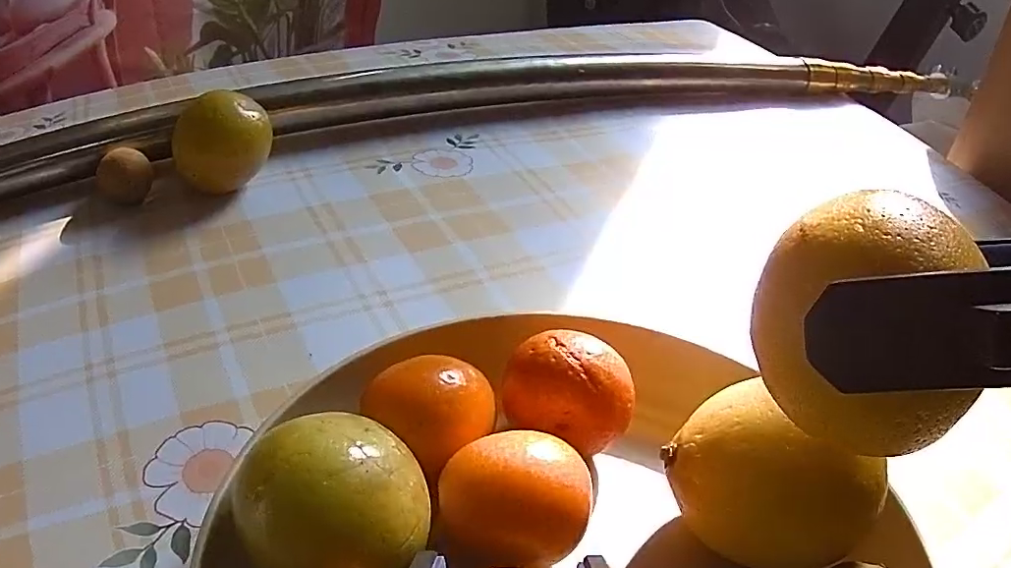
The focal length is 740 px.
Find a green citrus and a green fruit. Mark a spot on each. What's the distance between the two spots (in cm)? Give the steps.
Green citrus: pixel (330, 503), depth ~ 15.0 cm
Green fruit: pixel (221, 142), depth ~ 28.8 cm
Offset in the image plane ~ 15.8 cm
Depth offset = 28.8 - 15.0 = 13.8 cm
Straight-line distance = sqrt(offset in the image plane**2 + depth offset**2) = sqrt(15.8**2 + 13.8**2) = 21.0 cm
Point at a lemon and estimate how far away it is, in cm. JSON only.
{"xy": [774, 482], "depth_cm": 17.3}
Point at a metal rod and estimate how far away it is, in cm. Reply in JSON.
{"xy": [520, 78], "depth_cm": 39.7}
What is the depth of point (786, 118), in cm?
47.5
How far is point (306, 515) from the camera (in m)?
0.150
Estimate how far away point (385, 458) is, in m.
0.161
